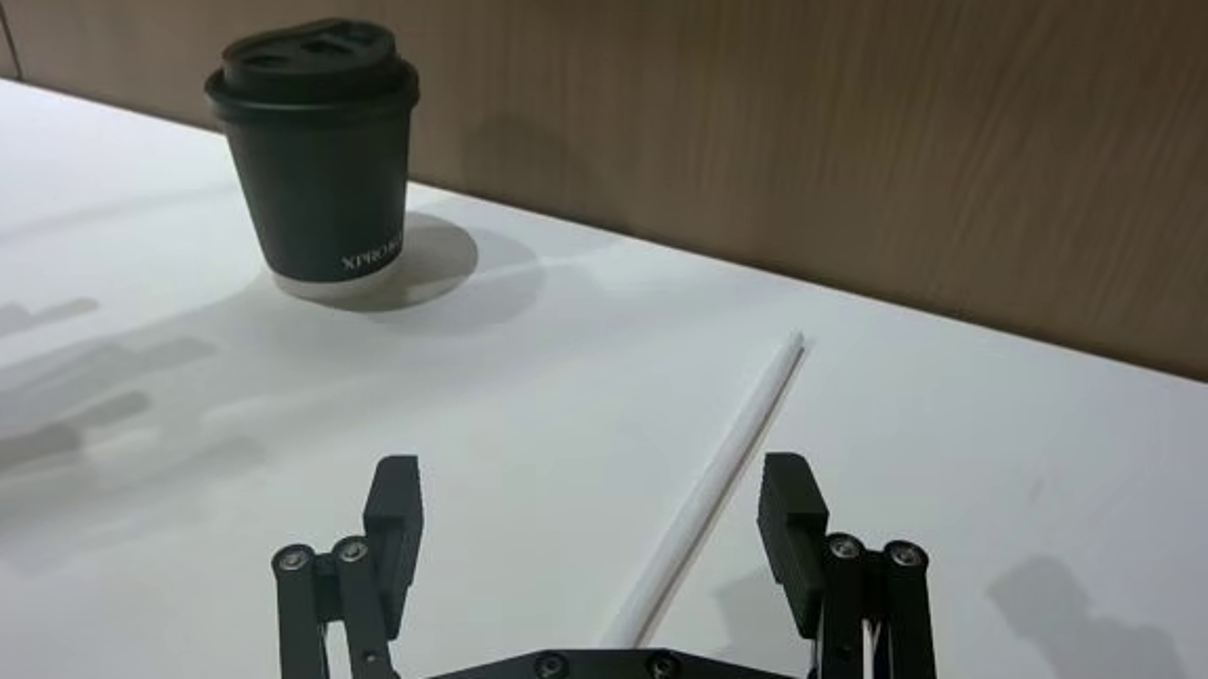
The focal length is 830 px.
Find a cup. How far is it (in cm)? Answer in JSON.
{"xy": [322, 167], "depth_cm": 33.2}
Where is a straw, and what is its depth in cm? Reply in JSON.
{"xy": [721, 463], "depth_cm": 30.2}
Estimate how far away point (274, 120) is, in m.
0.32
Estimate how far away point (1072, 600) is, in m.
0.26
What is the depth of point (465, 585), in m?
0.26
